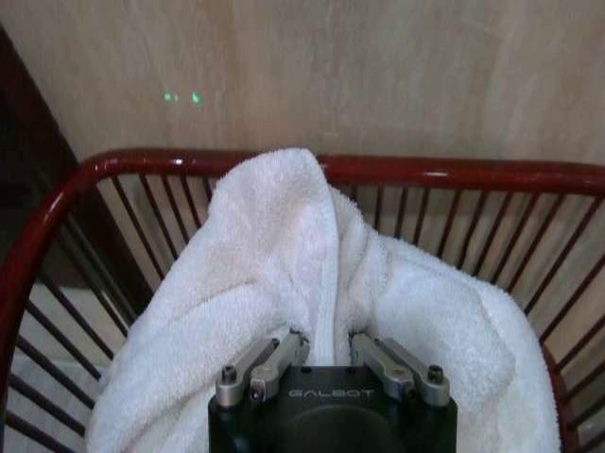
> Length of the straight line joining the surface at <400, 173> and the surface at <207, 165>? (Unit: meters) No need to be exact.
0.15 meters.
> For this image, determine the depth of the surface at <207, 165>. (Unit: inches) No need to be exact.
10 inches.
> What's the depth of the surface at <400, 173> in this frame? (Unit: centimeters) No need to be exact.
22 centimeters.
